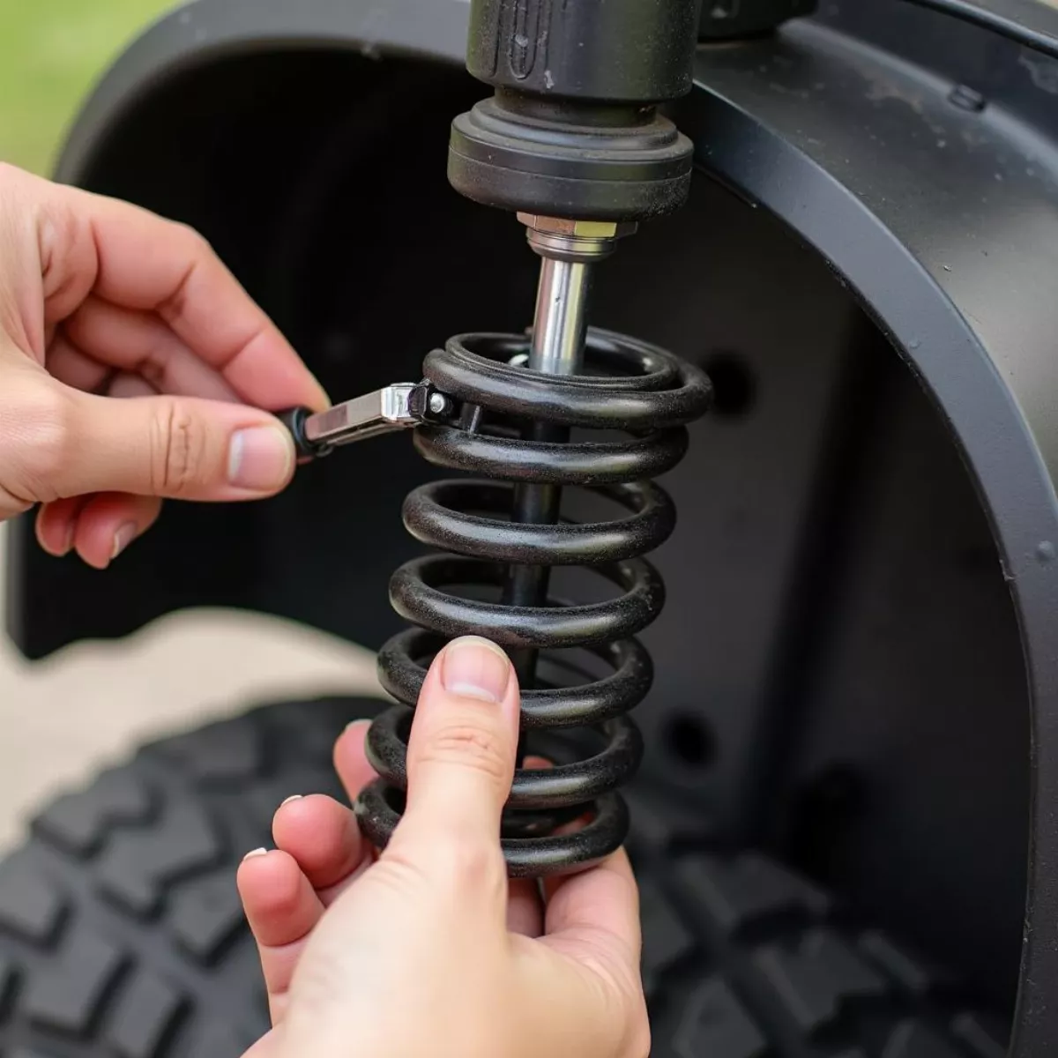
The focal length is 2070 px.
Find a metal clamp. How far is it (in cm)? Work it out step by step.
Location: (365, 418)
Endpoints: (293, 435), (450, 397)
Size in the image = √((450 - 293)² + (435 - 397)²) = 162 px
Real size ≈ 3.6 cm
Distance = focal length × real size / size in the image = 2070 × 3.6 / 162 = 46.0 cm
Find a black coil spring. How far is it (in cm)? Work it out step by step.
Location: (501, 541)
Endpoints: (509, 872), (593, 330)
Size in the image = √((593 - 509)² + (872 - 330)²) = 548 px
Real size ≈ 11.5 cm
Distance = focal length × real size / size in the image = 2070 × 11.5 / 548 = 43.4 cm
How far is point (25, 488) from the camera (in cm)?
50.8
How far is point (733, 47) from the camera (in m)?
0.458
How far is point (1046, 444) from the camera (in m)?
0.391
